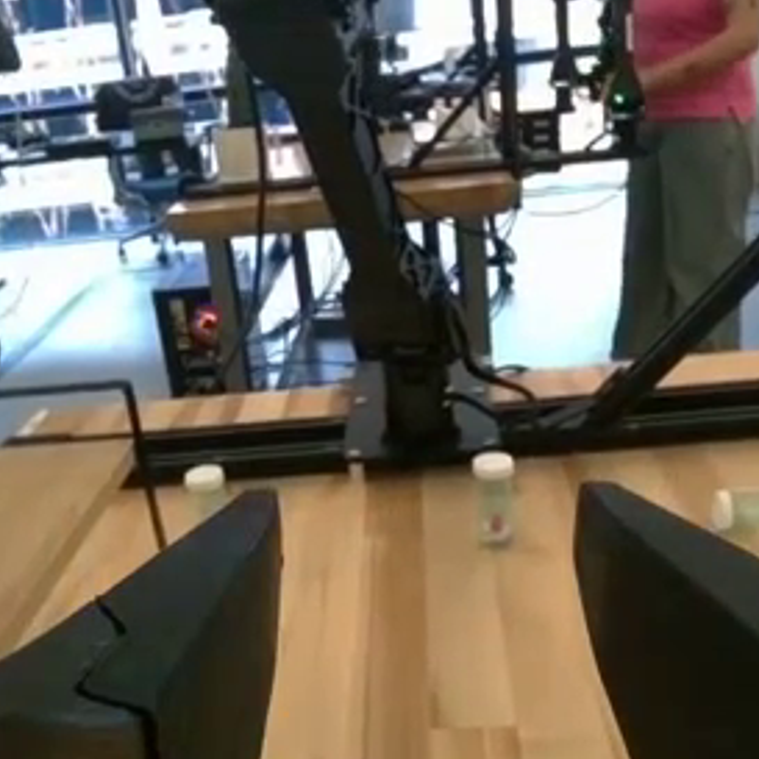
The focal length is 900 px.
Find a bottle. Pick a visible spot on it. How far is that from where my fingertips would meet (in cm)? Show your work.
Where the fingertips would meet: at (426, 527), depth ≈ 11.0 cm
Bottle: at (490, 468), depth ≈ 60.6 cm
Forward = object depth - fingertip depth = 60.6 - 11.0 = 49.6 cm
Right of the fingertips ≈ 8.9 cm
Down from the fingertips ≈ 4.7 cm
Distance = sqrt(forward^2 + right^2 + down^2) = sqrt(49.6^2 + 8.9^2 + 4.7^2) = 50.6 cm
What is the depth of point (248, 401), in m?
0.906
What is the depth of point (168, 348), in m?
2.684
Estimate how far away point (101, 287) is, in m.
4.236
